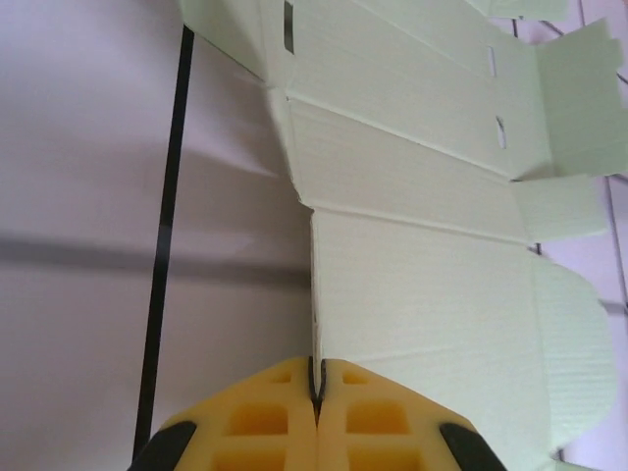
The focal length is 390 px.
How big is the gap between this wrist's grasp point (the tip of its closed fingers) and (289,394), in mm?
22

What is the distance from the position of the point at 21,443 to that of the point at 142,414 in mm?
26

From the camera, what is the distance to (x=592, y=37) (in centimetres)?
24.0

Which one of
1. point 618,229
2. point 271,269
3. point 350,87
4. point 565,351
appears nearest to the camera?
point 271,269

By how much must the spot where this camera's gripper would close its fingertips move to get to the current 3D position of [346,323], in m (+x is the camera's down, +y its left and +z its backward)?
(-0.005, -0.010, -0.039)

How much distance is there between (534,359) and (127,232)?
19.3cm

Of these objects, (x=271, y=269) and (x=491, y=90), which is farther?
(x=491, y=90)

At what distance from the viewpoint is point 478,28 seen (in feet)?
0.733

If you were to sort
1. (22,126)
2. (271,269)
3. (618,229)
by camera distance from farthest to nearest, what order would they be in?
(618,229)
(271,269)
(22,126)

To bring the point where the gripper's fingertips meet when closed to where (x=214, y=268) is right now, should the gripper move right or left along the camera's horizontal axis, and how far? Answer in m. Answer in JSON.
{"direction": "left", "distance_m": 0.032}

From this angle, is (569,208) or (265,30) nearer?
(265,30)

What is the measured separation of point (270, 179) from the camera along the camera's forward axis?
0.137 metres

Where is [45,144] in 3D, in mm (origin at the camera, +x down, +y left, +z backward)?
(-25, 72, -104)

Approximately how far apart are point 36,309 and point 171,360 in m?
0.036

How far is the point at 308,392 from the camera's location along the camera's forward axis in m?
0.074

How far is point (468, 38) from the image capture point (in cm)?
21.6

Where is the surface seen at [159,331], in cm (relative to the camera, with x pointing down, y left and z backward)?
(2.7, 4.3, -11.0)

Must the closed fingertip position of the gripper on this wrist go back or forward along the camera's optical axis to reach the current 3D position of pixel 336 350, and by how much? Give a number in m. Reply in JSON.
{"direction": "forward", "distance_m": 0.034}

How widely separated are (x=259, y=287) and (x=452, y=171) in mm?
114

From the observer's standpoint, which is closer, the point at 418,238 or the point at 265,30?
the point at 265,30

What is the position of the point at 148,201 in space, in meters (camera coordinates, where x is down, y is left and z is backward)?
(-0.011, 0.048, -0.115)

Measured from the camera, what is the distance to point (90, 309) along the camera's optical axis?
10.2 cm

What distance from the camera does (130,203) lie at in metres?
0.112

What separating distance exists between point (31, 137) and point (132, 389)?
0.072 metres

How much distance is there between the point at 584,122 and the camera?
0.236m

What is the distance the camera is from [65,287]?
100mm

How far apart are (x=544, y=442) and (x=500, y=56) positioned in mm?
213
